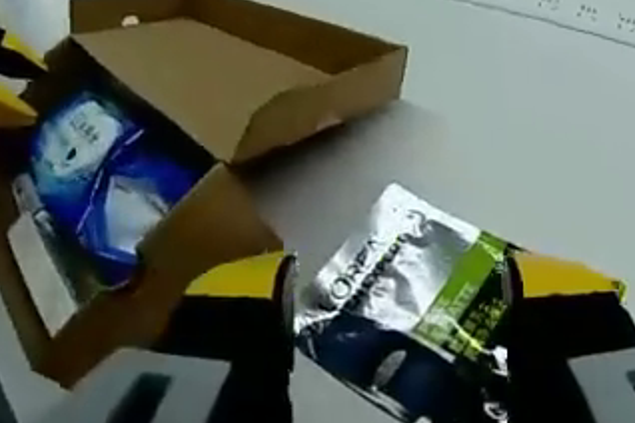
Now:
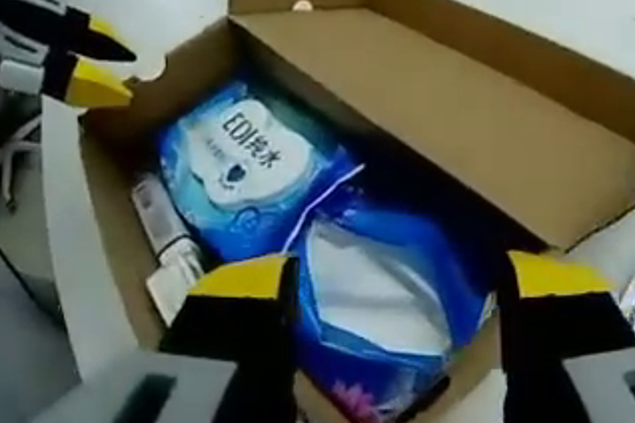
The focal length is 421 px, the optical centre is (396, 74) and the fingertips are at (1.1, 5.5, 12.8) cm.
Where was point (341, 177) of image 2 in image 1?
[127, 141]
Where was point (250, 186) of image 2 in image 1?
[78, 161]
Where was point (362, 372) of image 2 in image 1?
[121, 269]
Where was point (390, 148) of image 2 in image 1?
[148, 112]
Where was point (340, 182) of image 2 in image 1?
[126, 145]
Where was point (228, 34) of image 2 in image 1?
[72, 51]
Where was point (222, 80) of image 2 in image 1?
[73, 89]
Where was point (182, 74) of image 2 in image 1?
[41, 87]
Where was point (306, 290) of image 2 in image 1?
[97, 222]
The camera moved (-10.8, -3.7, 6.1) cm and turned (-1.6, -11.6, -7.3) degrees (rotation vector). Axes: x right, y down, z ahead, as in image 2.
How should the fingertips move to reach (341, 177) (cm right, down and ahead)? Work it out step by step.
Same point in image 1: (127, 141)
Lens distortion: too large to triangulate
Depth ≈ 22.0 cm
Right of the camera ≈ -3.0 cm
Down from the camera ≈ 5.5 cm
From the fingertips = (right, down, depth) - fingertips = (-3.0, 5.5, 22.0) - (1.1, 5.5, 12.8) = (-4.1, 0.0, 9.2) cm
Is that point where the fingertips would close? no
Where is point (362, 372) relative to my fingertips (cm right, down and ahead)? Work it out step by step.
Same point in image 1: (121, 269)
Lens distortion: large, but it has little effect on this depth
Corrected for the turn = (121, 269) rotated by (1.6, 11.6, 7.3) degrees = (213, 208)
Parallax in y = 208 - 372 = -164 px
Pixels from centre = 208 - 74 = 134 px
Depth = (focal length × move down - pixels from centre × move ahead) / parallax = (421 × (-3.7) - 134 × 6.1) / (-164) = (-1557.7 - 817.4) / (-164) = -2375.1 / (-164) = 14.5 cm
Right of the camera ≈ -1.5 cm
Down from the camera ≈ 12.6 cm
From the fingertips = (right, down, depth) - fingertips = (-1.5, 12.6, 14.5) - (1.1, 5.5, 12.8) = (-2.6, 7.1, 1.7) cm
Is that point where the fingertips would close? no
